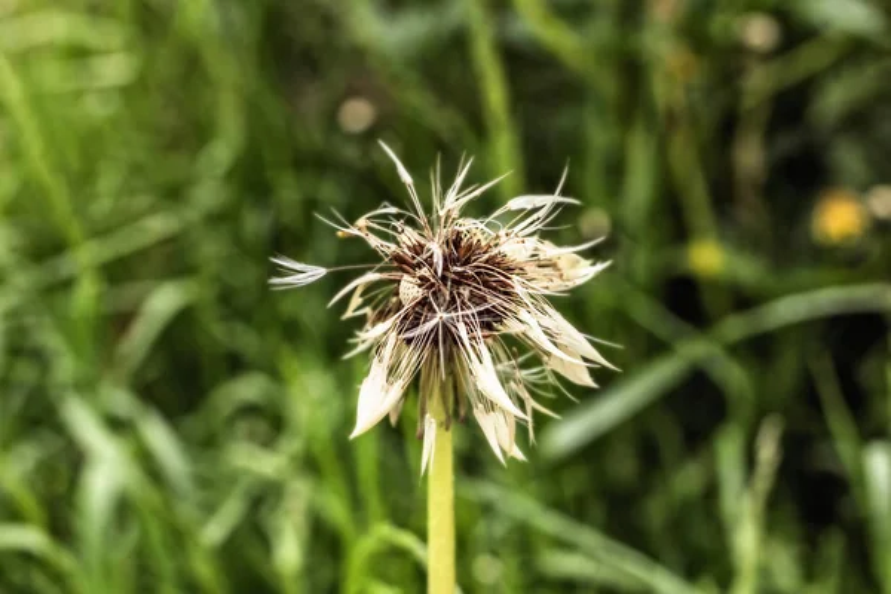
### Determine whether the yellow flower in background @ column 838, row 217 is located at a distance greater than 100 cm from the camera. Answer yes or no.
no

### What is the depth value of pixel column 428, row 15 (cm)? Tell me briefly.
55.3 cm from the camera.

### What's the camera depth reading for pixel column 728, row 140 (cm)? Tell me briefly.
I'd estimate 54.6 cm.

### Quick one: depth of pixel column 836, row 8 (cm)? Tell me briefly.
Roughly 48.1 cm.

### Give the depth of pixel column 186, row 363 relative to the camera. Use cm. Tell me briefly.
About 54.7 cm from the camera.

